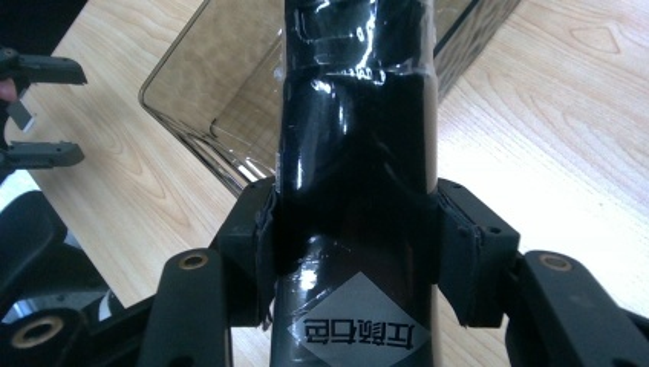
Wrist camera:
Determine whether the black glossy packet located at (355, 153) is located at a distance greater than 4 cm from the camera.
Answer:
yes
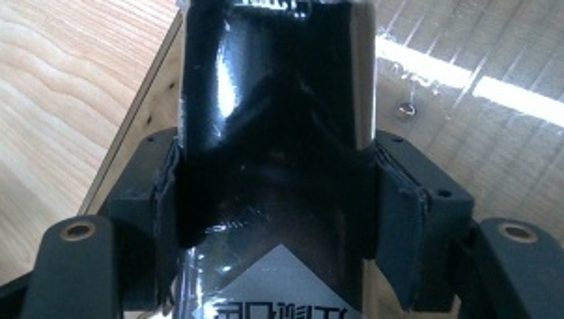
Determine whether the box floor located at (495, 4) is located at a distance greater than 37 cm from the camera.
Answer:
no
